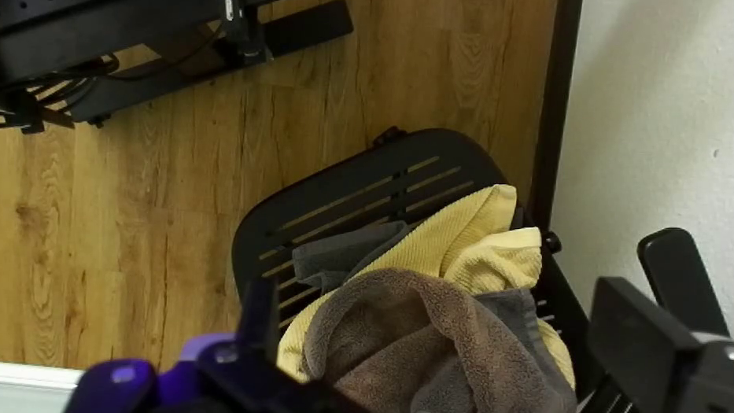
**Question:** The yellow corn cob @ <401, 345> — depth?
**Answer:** I'd need a view that shows the yellow corn cob, and this one doesn't.

